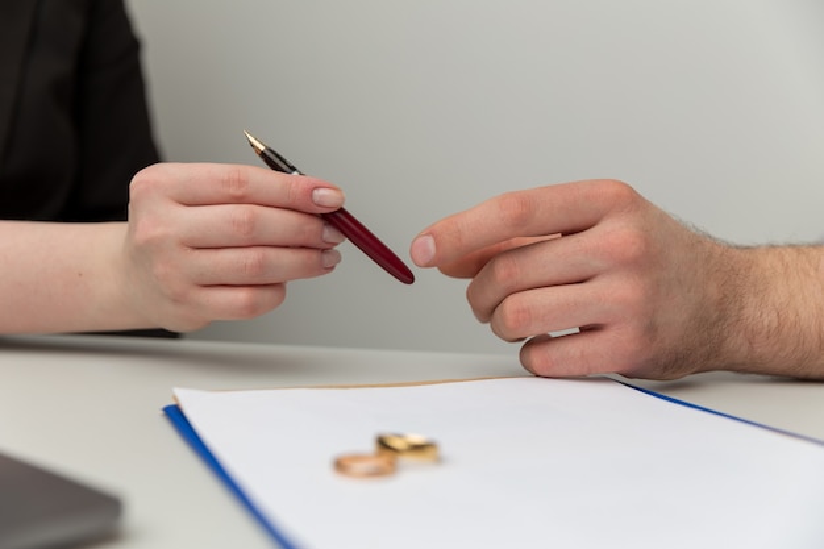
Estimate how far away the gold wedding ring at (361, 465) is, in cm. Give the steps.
Edge pixels: (334, 465), (395, 465)
True span: about 3.2 cm
Span in the image = 395 - 334 = 61 px
Focal length: about 840 px
Distance from the camera = focal length * true span / span in the image = 840 * 3.2 / 61 = 44.1 cm
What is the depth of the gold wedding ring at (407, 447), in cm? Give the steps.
Edge pixels: (375, 441), (439, 451)
True span: about 3.6 cm
Span in the image = sqrt((439 - 375)^2 + (451 - 441)^2) = 65 px
Distance from the camera = focal length * true span / span in the image = 840 * 3.6 / 65 = 46.5 cm
